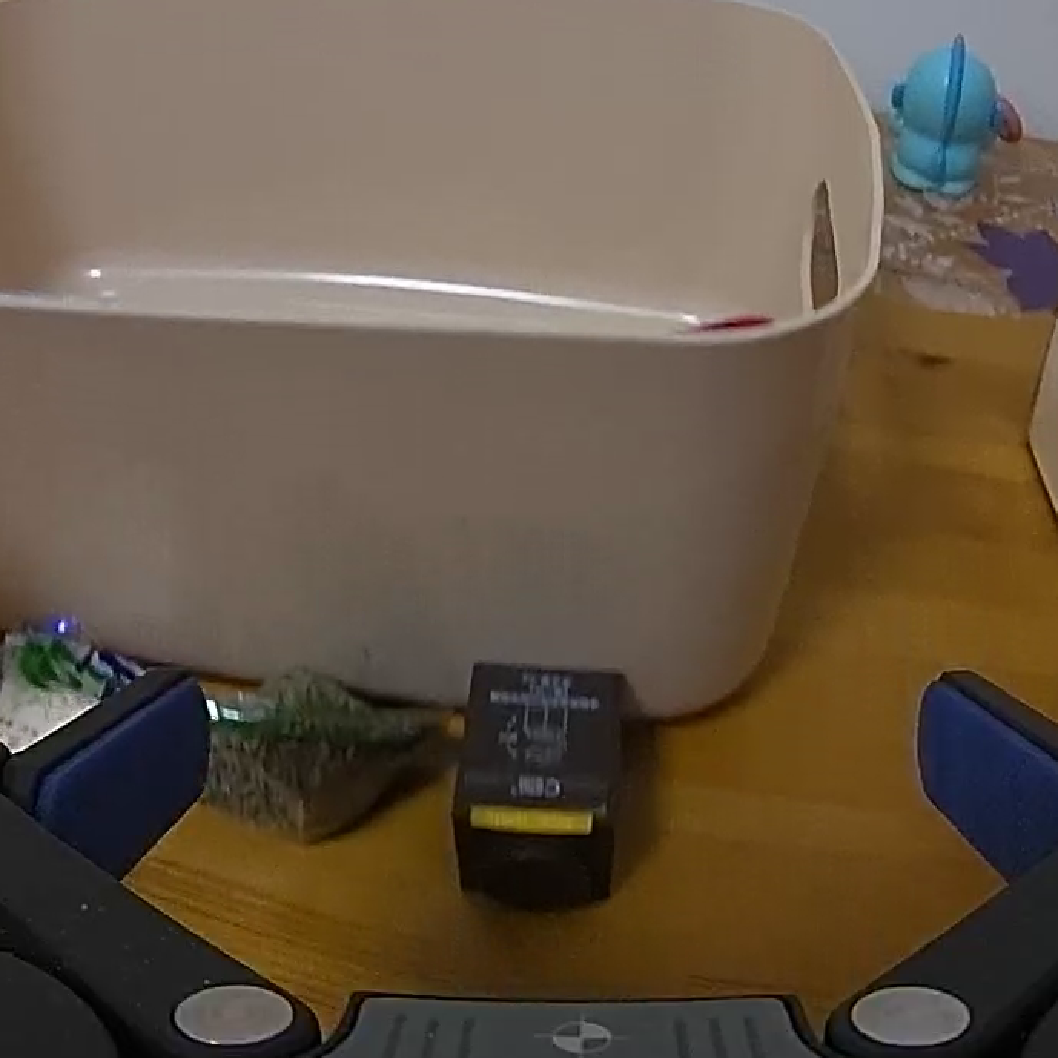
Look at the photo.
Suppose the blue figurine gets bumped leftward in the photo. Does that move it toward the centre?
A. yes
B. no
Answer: A.
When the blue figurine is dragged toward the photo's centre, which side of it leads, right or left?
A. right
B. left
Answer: B.
